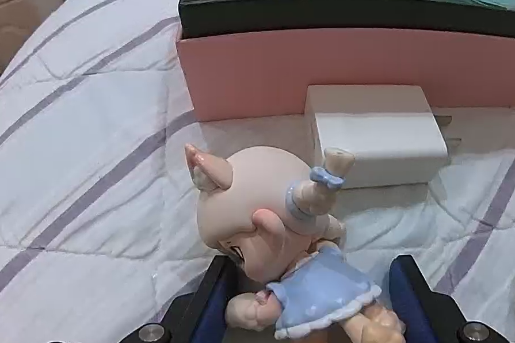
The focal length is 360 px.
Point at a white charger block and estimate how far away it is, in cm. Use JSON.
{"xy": [376, 139], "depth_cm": 12.6}
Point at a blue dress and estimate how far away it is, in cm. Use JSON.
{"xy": [325, 292], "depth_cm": 9.2}
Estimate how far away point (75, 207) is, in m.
0.12
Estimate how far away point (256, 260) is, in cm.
9.6
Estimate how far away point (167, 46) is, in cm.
17.0
